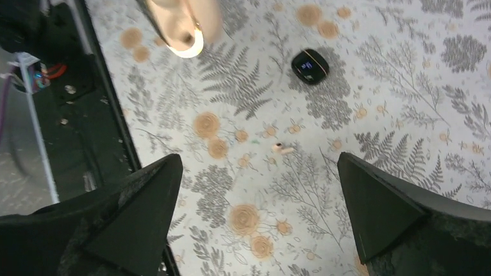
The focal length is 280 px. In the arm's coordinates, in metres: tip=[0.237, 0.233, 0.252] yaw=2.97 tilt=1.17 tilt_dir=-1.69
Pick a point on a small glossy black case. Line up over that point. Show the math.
Small glossy black case: at (309, 64)
Going straight down, the gripper lands at: (283, 189)
Offset right in the picture ≈ 0.043 m
Offset up in the picture ≈ 0.172 m
Picture right, in the arm's axes = (cos(yaw), sin(yaw)) = (cos(2.97), sin(2.97)) = (-0.985, 0.171)
Picture up, in the arm's axes = (-sin(yaw), cos(yaw)) = (-0.171, -0.985)
Move = offset right × picture right + offset up × picture up = 0.043 × (-0.985, 0.171) + 0.172 × (-0.171, -0.985) = (-0.072, -0.162) m
New position = tip + move = (0.237, 0.233) + (-0.072, -0.162) = (0.165, 0.071) m
Distance to move = √((-0.072)² + (-0.162)²) = 0.177 m
Lined up before moving (within 0.02 m)? 0.177 ≥ 0.02, so no
